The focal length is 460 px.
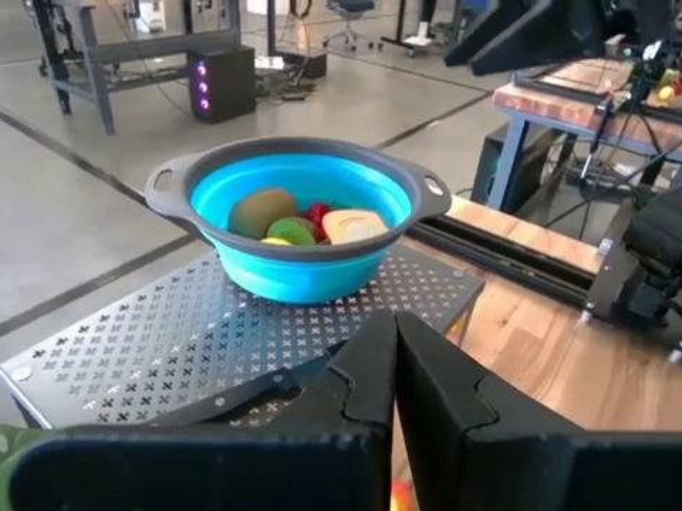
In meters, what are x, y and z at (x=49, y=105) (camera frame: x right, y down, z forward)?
(-2.161, -1.109, 3.427)

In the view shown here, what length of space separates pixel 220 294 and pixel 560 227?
212.2 cm

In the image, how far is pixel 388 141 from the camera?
3.25 meters

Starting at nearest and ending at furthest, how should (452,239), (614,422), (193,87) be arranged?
1. (614,422)
2. (452,239)
3. (193,87)

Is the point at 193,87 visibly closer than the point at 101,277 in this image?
No

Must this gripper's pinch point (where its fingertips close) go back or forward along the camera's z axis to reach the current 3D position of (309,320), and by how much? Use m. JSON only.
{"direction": "forward", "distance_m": 0.249}

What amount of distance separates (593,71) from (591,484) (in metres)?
2.16

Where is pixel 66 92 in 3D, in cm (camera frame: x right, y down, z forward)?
(-199.7, -118.2, 336.2)

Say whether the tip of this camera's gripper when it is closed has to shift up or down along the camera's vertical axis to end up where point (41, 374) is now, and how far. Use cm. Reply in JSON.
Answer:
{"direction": "down", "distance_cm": 5.9}

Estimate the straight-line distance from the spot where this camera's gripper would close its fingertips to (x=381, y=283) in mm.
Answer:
294

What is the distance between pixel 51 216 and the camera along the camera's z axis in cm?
225.4

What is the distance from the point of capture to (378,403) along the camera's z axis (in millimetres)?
64

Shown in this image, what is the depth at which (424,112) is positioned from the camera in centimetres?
385.9

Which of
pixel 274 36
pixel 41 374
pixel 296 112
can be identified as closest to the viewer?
pixel 41 374

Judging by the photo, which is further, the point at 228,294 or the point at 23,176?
the point at 23,176

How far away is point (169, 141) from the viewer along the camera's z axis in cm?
304.7

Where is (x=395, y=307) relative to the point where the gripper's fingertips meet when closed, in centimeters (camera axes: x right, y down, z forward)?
(3.3, 2.3, 26.9)

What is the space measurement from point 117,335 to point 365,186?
249 mm

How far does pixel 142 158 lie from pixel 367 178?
2.74m

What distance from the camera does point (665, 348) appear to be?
55.5 cm

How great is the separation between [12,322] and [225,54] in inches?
87.14

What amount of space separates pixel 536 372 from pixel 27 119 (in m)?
3.72

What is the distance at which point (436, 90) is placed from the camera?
173.98 inches

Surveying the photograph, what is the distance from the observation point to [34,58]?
4245mm

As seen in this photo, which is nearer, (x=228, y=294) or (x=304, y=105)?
(x=228, y=294)

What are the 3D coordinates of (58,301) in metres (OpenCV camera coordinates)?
(-1.086, 0.178, 1.779)

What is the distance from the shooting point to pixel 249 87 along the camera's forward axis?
3.41 meters
